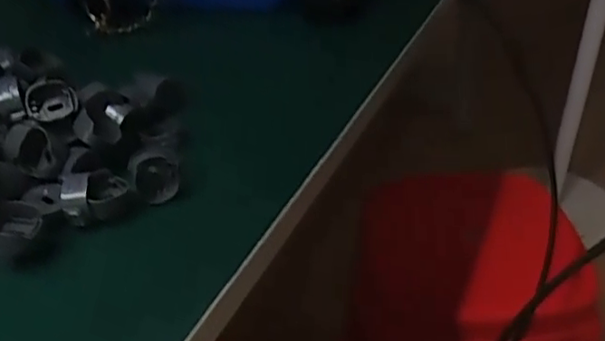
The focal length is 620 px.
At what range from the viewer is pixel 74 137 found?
372 millimetres

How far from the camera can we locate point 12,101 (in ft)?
1.172

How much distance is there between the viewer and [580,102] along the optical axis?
52.81 inches

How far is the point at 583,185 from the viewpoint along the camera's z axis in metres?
1.597

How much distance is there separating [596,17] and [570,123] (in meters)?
0.320

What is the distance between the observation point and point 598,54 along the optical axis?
1.232 m

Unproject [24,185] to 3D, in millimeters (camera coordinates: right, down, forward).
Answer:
(-157, 8, 349)

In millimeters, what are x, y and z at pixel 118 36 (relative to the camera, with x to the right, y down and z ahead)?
(-173, -126, 581)

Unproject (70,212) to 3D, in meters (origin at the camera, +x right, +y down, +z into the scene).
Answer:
(-0.125, 0.023, 0.333)

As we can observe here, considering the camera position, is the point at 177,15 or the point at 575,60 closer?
the point at 177,15

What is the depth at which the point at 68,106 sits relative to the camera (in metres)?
0.378

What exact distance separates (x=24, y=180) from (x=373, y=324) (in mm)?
677

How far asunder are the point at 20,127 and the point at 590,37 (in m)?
1.092

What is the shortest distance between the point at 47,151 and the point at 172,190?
74mm

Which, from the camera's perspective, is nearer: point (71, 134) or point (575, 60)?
point (71, 134)

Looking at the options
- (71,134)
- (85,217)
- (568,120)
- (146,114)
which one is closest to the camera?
(85,217)

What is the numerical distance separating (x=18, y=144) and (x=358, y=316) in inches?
26.22

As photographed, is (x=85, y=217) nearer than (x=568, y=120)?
Yes

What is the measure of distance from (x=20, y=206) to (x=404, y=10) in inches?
22.88

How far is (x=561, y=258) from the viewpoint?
0.855 m

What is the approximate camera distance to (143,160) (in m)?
0.354

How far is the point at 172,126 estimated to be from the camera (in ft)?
1.392

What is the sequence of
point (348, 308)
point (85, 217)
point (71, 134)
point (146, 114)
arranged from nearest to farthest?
point (85, 217), point (71, 134), point (146, 114), point (348, 308)
